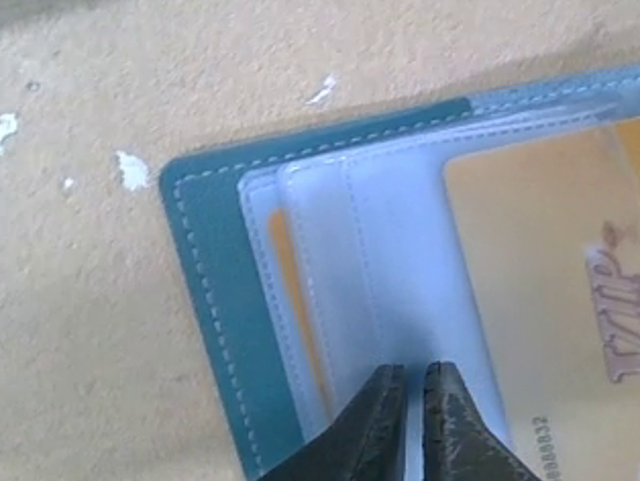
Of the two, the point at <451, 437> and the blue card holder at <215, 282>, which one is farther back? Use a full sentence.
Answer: Between the point at <451, 437> and the blue card holder at <215, 282>, the more distant from the lens is the blue card holder at <215, 282>.
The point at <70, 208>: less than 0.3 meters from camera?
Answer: Yes.
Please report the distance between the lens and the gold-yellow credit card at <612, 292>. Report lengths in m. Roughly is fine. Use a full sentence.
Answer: The gold-yellow credit card at <612, 292> is at a depth of 0.14 meters.
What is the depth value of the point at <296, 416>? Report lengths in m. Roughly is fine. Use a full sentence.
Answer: The range from the camera to the point at <296, 416> is 0.16 meters.
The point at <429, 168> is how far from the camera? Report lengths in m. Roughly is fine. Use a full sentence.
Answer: In this image, the depth of the point at <429, 168> is roughly 0.14 meters.
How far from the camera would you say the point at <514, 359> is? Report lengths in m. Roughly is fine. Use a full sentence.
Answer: The z-distance from the camera to the point at <514, 359> is 0.15 meters.
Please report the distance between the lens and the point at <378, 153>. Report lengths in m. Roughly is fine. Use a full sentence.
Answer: The camera is separated from the point at <378, 153> by 0.14 meters.
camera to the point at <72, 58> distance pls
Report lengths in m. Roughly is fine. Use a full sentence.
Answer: Looking through the camera, the point at <72, 58> is about 0.14 meters away.
